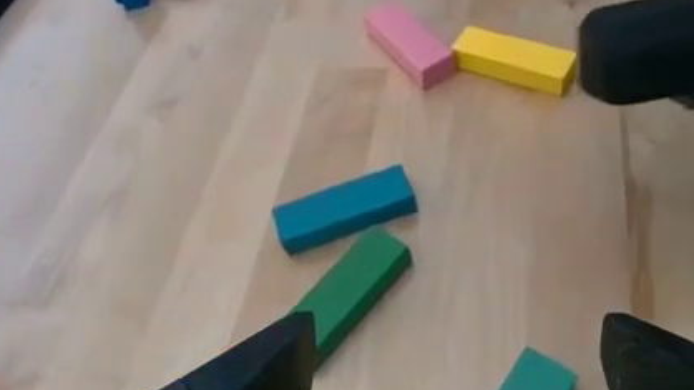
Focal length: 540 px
need width of the small blue brick at (x=367, y=201)
1. 1.4 cm
2. 2.6 cm
3. 0.7 cm
4. 4.7 cm
-> 2
I need the length of the small blue brick at (x=367, y=201).
1. 4.6 cm
2. 2.9 cm
3. 7.2 cm
-> 3
How much distance separates the camera from the small blue brick at (x=367, y=201)?
1. 27.7 cm
2. 18.0 cm
-> 1
